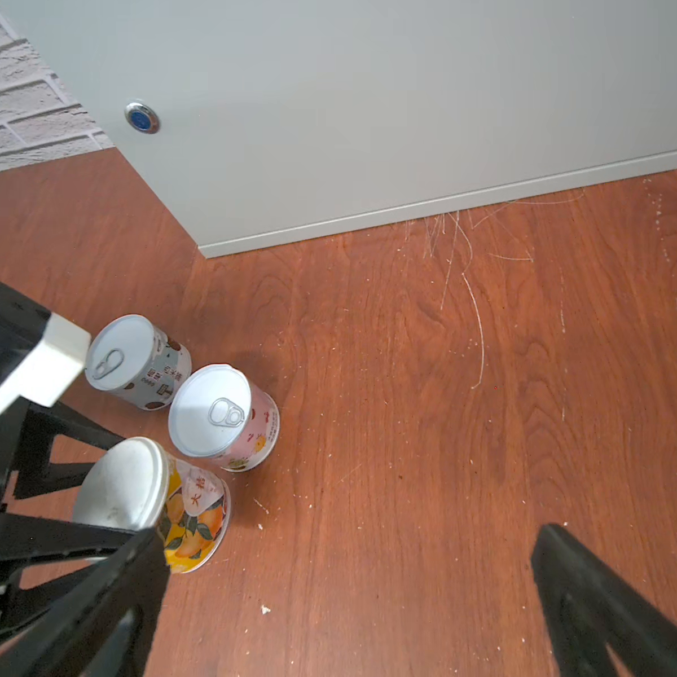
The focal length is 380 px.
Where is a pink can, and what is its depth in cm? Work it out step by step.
Location: (221, 417)
Edges: (181, 387), (266, 457)
Apparent span = √((266 − 181)² + (457 − 387)²) = 110 px
True span ≈ 9.4 cm
Distance from the camera = focal length × true span / apparent span = 380 × 9.4 / 110 = 32.5 cm
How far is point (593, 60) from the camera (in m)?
0.297
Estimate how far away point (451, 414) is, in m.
0.327
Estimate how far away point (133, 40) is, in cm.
28.1
